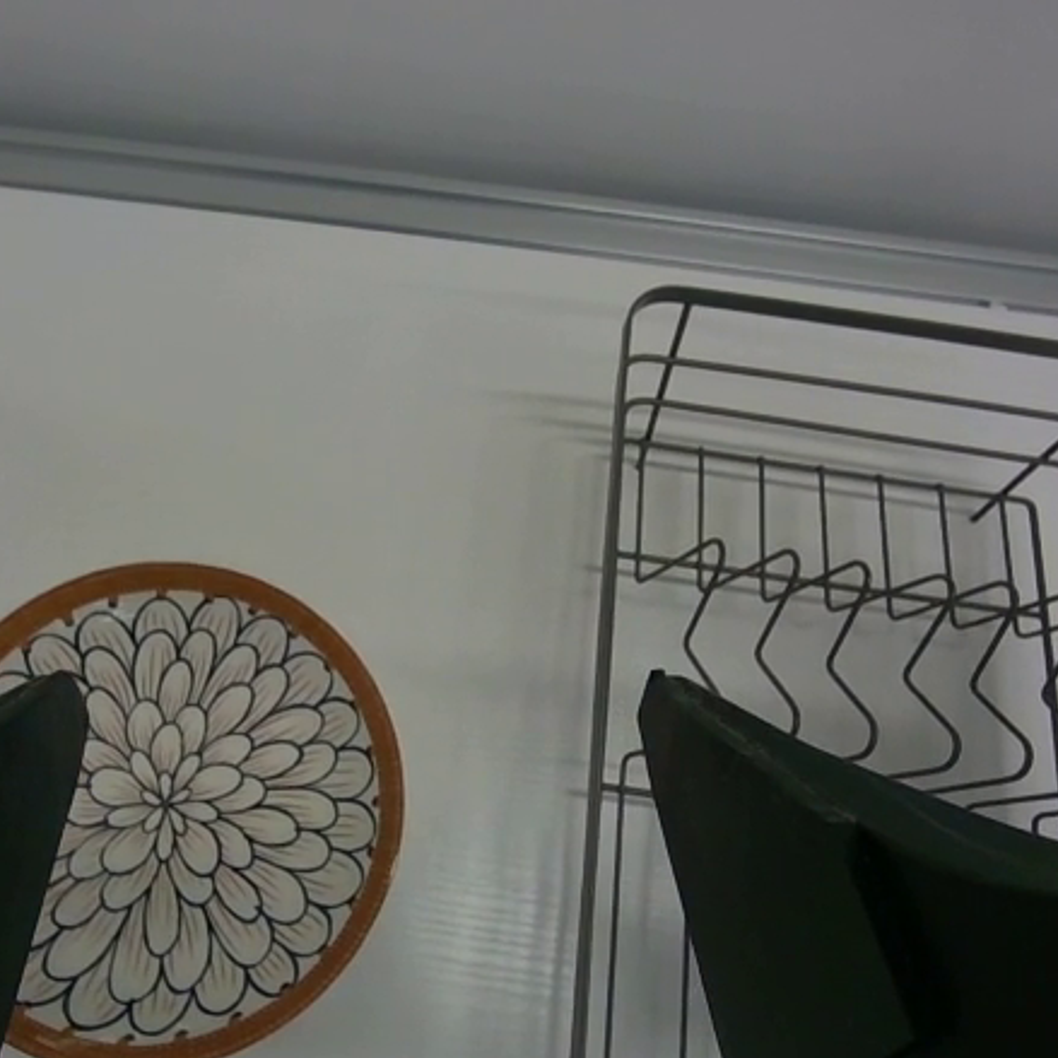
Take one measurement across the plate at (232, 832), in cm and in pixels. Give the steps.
Actual size ~ 20.3 cm
Opposite edges: (113, 570), (245, 1044)
Apparent size = sqrt((245 - 113)**2 + (1044 - 570)**2) = 492 px
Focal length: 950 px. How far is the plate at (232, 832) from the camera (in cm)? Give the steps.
Depth = focal length * actual size / apparent size = 950 * 20.3 / 492 = 39.2 cm
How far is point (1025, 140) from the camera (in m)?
0.518
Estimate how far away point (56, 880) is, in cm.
39.4
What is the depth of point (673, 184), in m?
0.567
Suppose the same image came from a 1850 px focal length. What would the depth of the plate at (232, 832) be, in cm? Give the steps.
Depth = focal length * actual size / apparent size = 1850 * 20.3 / 492 = 76.3 cm
